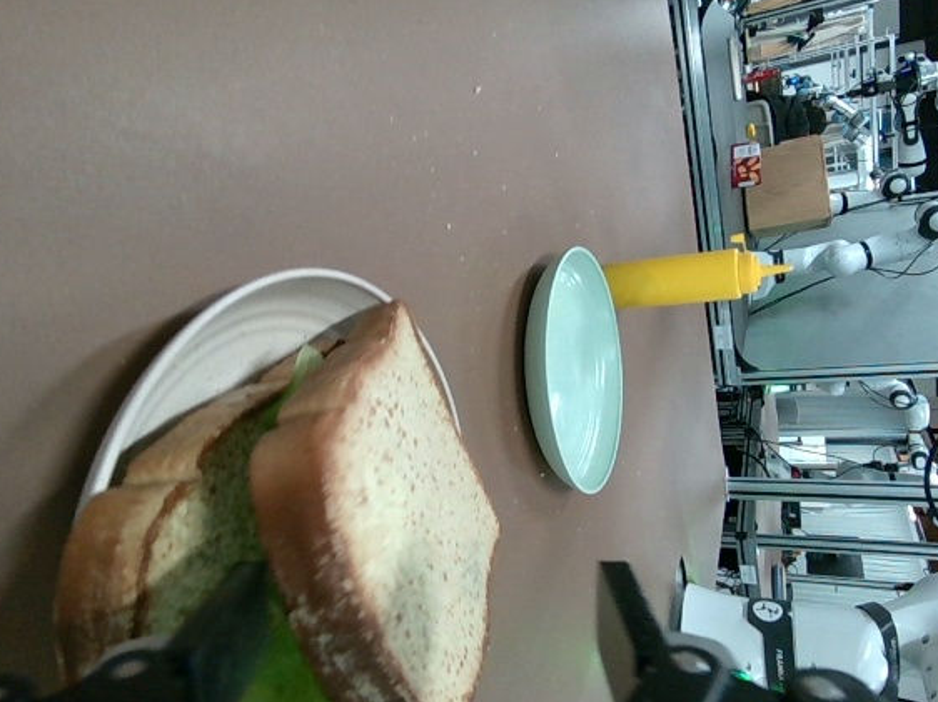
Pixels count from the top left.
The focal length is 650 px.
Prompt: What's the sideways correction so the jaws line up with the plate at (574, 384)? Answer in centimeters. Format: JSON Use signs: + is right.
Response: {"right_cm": 9.6}

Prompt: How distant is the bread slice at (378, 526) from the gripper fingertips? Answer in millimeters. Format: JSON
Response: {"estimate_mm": 21}

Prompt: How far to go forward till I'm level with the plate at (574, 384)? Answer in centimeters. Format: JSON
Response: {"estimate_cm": 39.7}

